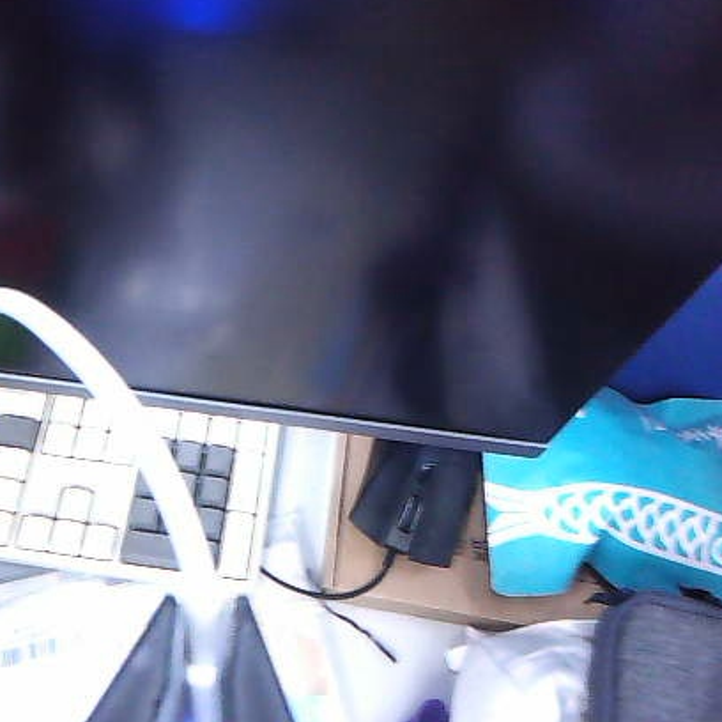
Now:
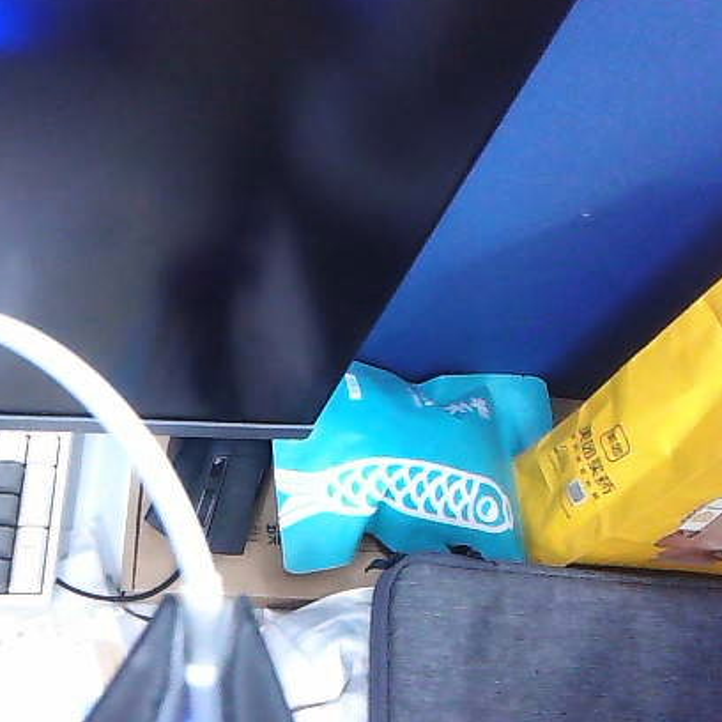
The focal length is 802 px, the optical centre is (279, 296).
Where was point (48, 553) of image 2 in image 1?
[254, 539]
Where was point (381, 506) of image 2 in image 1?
[603, 536]
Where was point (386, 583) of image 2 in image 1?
[613, 620]
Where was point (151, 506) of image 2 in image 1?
[355, 506]
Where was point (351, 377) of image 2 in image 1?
hidden
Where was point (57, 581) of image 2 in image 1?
[261, 569]
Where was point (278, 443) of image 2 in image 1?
[490, 456]
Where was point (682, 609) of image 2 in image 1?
out of view
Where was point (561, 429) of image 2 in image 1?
out of view
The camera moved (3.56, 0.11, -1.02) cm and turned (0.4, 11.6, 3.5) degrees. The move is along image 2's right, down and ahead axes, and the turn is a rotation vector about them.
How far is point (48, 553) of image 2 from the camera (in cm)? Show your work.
Match in image 1: (254, 539)
Lens distortion: small
Corrected for the turn = (254, 539) rotated by (-0.4, -11.6, -3.5) degrees = (104, 558)
Disparity in x = 104 − 48 = 56 px
Pixels from centre = 104 − 279 = -175 px
Depth = (focal length × move right − pixels from centre × move ahead) ÷ disparity = (802 × 3.56 − (-175) × (-1.02)) ÷ 56 = (2855.12 − 178.5) ÷ 56 = 2676.62 ÷ 56 = 47.8 cm
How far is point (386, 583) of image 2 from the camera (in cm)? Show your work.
Match in image 1: (613, 620)
Lens distortion: small
Corrected for the turn = (613, 620) rotated by (-0.4, -11.6, -3.5) degrees = (453, 591)
Disparity in x = 453 − 386 = 67 px
Pixels from centre = 453 − 279 = 174 px
Depth = (focal length × move right − pixels from centre × move ahead) ÷ disparity = (802 × 3.56 − 174 × (-1.02)) ÷ 67 = (2855.12 − (-177.48)) ÷ 67 = 3032.6 ÷ 67 = 45.3 cm
